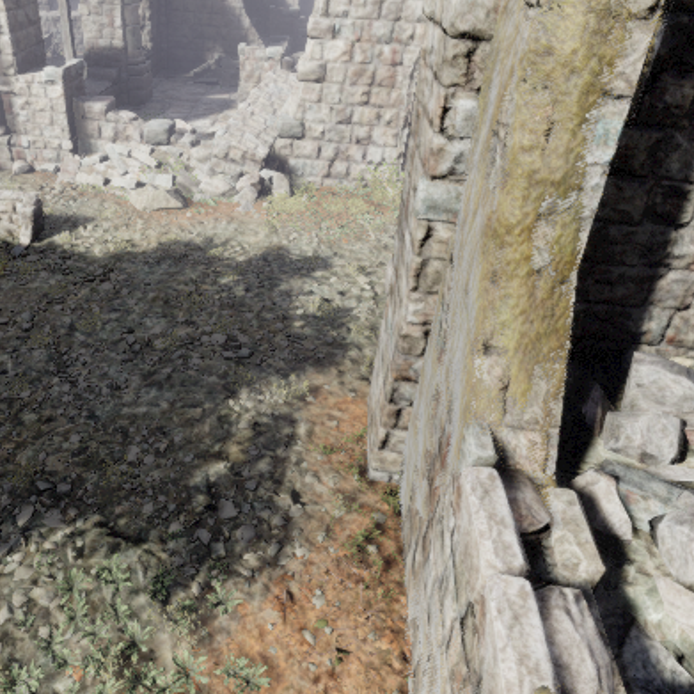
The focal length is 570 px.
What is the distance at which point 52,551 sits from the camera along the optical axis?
555 centimetres

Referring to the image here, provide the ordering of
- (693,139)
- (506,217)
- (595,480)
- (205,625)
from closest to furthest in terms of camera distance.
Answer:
(506,217) < (595,480) < (693,139) < (205,625)

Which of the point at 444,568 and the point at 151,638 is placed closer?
the point at 444,568

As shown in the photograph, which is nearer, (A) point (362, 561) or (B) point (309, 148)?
(A) point (362, 561)

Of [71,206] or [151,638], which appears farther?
[71,206]

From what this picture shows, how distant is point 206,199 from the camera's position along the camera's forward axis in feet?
42.0

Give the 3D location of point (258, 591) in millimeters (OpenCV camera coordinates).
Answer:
(-872, 2247, 5593)

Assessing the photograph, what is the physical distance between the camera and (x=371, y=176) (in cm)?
1414

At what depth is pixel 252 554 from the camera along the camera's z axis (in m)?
5.84

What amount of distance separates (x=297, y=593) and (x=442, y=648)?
1759mm

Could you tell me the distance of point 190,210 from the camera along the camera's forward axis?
487 inches

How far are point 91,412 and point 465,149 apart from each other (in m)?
5.47

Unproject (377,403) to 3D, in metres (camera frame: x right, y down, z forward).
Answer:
(0.30, 0.60, 6.74)

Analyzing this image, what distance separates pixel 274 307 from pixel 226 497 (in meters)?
3.90

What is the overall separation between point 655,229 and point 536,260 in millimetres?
1862

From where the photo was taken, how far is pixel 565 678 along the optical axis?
10.1 feet

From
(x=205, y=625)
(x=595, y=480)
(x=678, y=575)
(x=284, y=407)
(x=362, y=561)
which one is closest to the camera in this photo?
(x=678, y=575)

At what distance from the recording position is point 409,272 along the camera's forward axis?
17.4ft

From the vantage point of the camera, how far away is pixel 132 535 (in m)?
5.82

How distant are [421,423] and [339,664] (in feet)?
7.02

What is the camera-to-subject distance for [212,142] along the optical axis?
1413cm

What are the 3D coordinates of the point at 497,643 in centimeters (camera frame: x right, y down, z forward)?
(68, 137, 304)

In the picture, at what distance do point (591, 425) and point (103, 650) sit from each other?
4.49m
